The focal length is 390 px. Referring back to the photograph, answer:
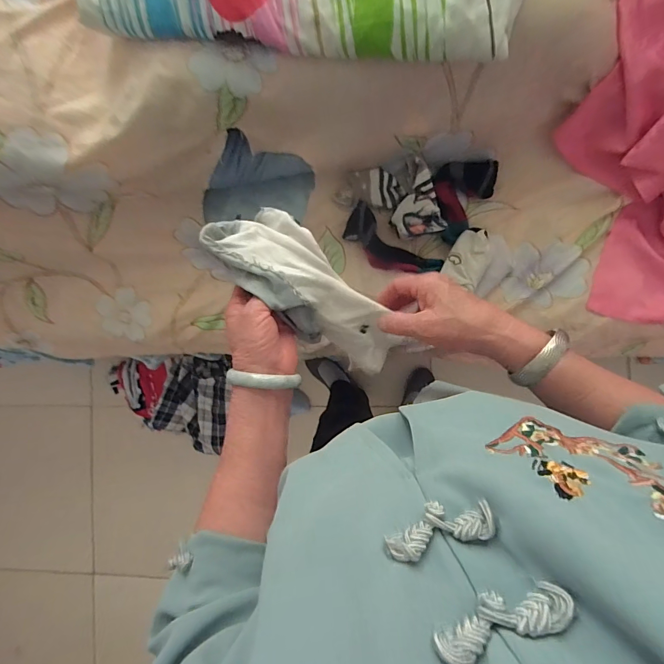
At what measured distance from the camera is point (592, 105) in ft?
1.947

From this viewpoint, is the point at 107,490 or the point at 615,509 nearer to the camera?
the point at 615,509

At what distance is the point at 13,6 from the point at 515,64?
69.4cm

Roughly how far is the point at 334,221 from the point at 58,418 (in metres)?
1.203

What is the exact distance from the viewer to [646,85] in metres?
0.541

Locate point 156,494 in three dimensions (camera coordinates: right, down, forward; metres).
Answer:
(-0.621, 0.575, 1.369)

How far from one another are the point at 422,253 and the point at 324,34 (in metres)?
0.378

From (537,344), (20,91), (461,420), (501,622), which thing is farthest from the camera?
(20,91)

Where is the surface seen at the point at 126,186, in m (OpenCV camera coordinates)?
(-0.333, -0.236, 0.627)

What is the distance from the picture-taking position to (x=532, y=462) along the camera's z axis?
21.1 cm

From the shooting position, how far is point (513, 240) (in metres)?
0.703

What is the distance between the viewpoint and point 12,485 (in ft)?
4.317

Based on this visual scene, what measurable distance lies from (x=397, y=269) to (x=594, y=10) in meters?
0.423

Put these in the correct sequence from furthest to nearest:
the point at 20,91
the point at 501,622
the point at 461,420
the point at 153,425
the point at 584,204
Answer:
the point at 153,425 → the point at 584,204 → the point at 20,91 → the point at 461,420 → the point at 501,622

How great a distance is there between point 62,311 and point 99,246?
190mm

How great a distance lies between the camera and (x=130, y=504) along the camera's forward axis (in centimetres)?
133.5

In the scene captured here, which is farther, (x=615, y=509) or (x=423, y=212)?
(x=423, y=212)

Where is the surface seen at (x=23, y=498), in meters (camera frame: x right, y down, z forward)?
(-1.043, 0.565, 1.312)

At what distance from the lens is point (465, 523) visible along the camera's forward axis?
0.595 ft

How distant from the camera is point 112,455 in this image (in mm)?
1315

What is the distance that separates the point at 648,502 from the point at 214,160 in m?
0.653

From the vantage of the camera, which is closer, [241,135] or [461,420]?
[461,420]

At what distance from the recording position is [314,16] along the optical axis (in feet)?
1.551
